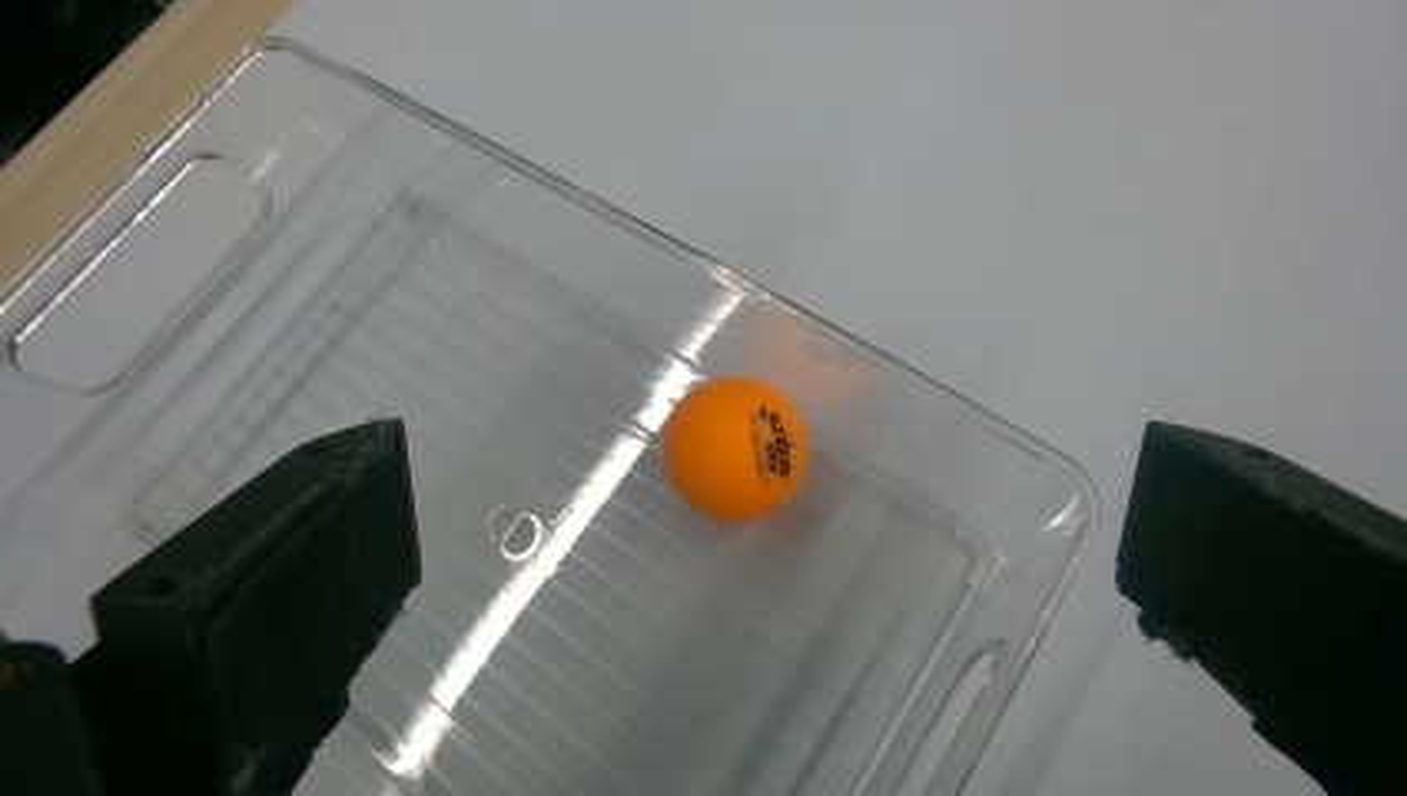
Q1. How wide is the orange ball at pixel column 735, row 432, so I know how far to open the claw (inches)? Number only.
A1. 1.5

